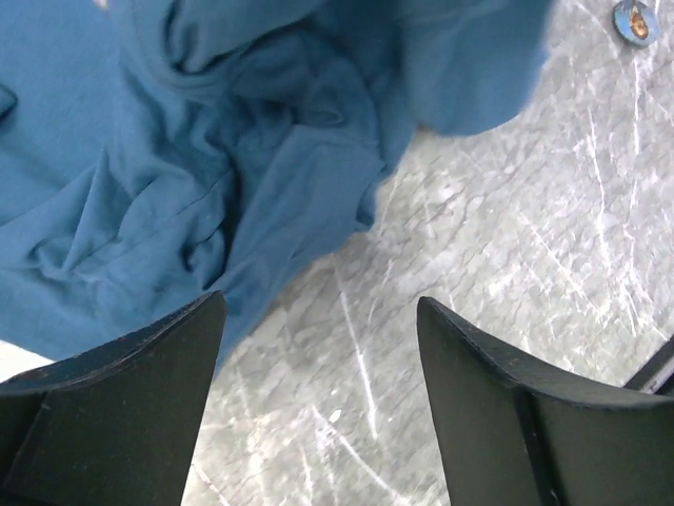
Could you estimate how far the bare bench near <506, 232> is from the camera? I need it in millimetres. around 306 mm
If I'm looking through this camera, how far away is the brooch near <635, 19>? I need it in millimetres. around 344 mm
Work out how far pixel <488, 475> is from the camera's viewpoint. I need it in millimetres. around 81 mm
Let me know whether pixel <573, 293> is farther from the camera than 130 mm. yes
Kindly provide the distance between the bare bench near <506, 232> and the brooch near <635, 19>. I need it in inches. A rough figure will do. around 9 in
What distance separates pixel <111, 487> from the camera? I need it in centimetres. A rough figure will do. around 8 cm
